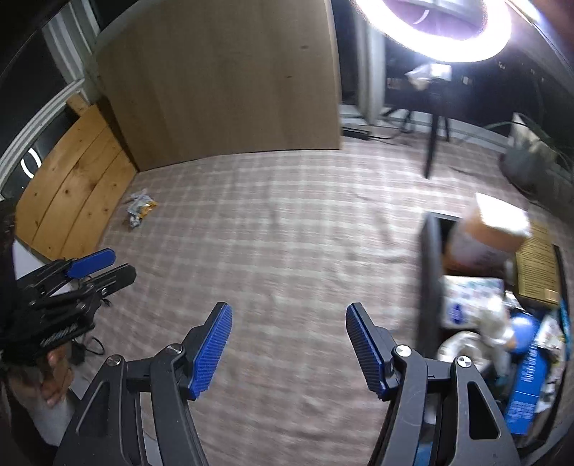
### In this image, which is closer: the spot at pixel (154,393) or the spot at pixel (370,212)?
spot at pixel (154,393)

### Okay, the spot at pixel (475,234) versus the spot at pixel (203,421): which one's closer to the camera?
spot at pixel (475,234)

### What's the z-distance of the spot at pixel (166,149) from the camera (cm)? Digits only.
45.2

### Report the depth value at the spot at pixel (297,98). (Unit: cm) Digits only.
32.6

### What's the distance from my viewpoint to the spot at pixel (341,385) (cm)? Digits only.
21.1

